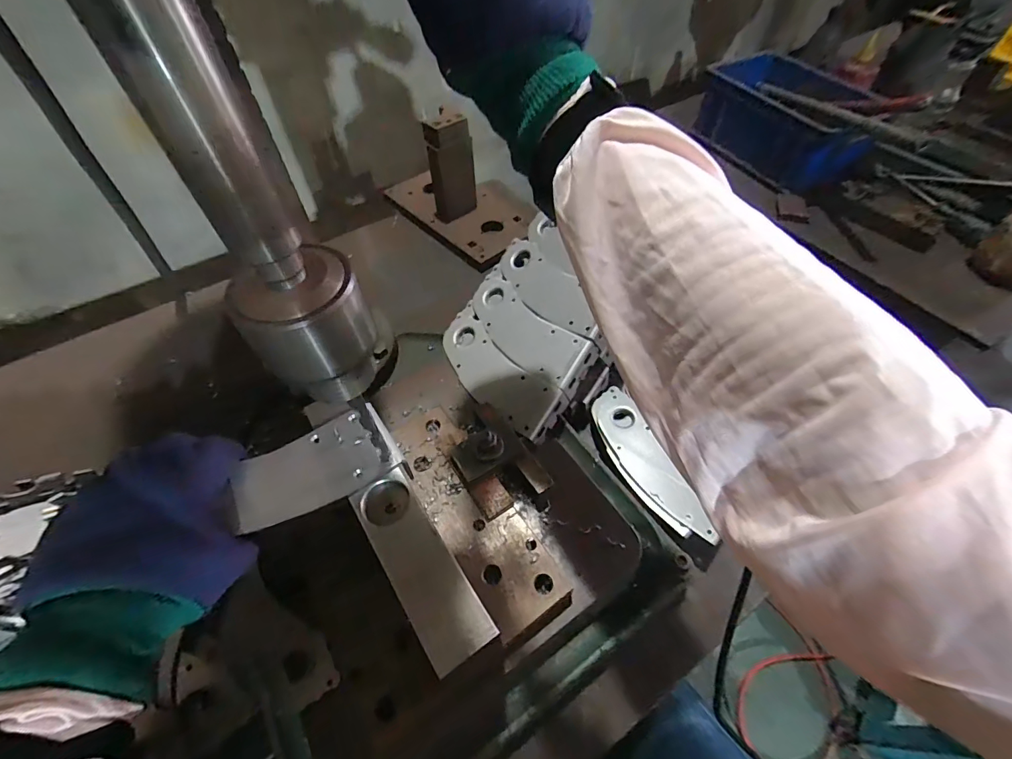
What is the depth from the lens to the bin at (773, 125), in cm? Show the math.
Edge pixels: (708, 73), (867, 156)
Real size across the line of sight ≈ 35.1 cm
Size in the image = √((867 − 708)² + (156 − 73)²) = 179 px
Focal length ≈ 440 px
Distance from the camera = focal length × real size ÷ size in the image = 440 × 35.1 ÷ 179 = 86.3 cm
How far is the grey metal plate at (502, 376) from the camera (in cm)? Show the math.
Edge pixels: (447, 329), (554, 424)
Real size across the line of sight ≈ 16.4 cm
Size in the image = √((554 − 447)² + (424 − 329)²) = 143 px
Distance from the camera = focal length × real size ÷ size in the image = 440 × 16.4 ÷ 143 = 50.5 cm
